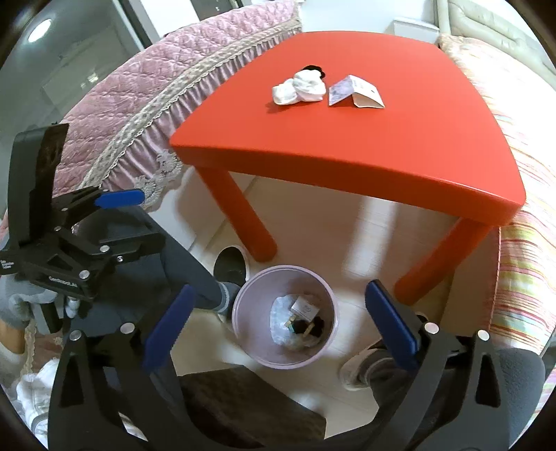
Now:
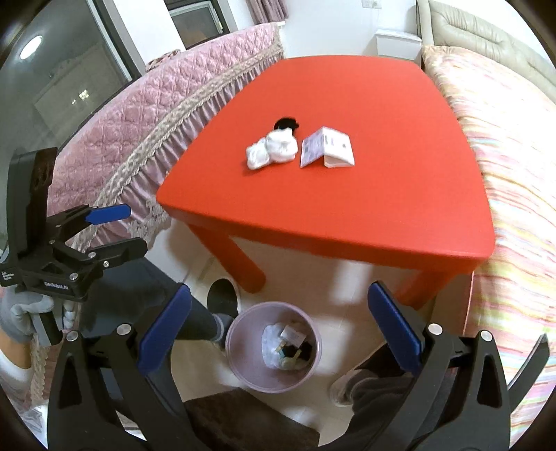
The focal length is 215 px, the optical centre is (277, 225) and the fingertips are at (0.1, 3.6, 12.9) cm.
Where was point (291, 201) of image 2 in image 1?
[321, 132]
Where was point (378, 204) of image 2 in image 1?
[411, 140]
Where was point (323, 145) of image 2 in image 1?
[353, 87]
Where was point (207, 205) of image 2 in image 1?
[227, 139]
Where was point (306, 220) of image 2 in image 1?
[338, 148]
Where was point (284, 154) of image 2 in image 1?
[313, 92]
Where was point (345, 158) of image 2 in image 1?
[375, 100]
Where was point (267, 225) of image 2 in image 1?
[296, 152]
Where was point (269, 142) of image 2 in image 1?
[298, 79]
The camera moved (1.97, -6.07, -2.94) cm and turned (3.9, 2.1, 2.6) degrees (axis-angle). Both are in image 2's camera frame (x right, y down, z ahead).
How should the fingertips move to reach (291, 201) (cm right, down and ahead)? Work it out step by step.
In image 1: (321, 132)
Lens distortion: too large to triangulate
Depth ≈ 25.4 cm
Right of the camera = (x - centre x) · depth / focal length = (291 - 277) · 25.4 / 215 = 1.7 cm
Down from the camera = (y - centre y) · depth / focal length = (201 - 225) · 25.4 / 215 = -2.8 cm
Offset = (right, down, depth) - fingertips = (1.7, -2.8, 25.4) - (0.1, 3.6, 12.9) = (1.6, -6.4, 12.5) cm
Is that point where the fingertips would close? no
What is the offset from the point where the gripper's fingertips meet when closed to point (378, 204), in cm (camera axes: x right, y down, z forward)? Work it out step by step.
In image 1: (411, 140)
Lens distortion: too large to triangulate
Depth ≈ 22.3 cm
Right of the camera ≈ 11.4 cm
Down from the camera ≈ -2.4 cm
Offset = (right, down, depth) - fingertips = (11.4, -2.4, 22.3) - (0.1, 3.6, 12.9) = (11.3, -6.0, 9.4) cm
Is that point where the fingertips would close? no
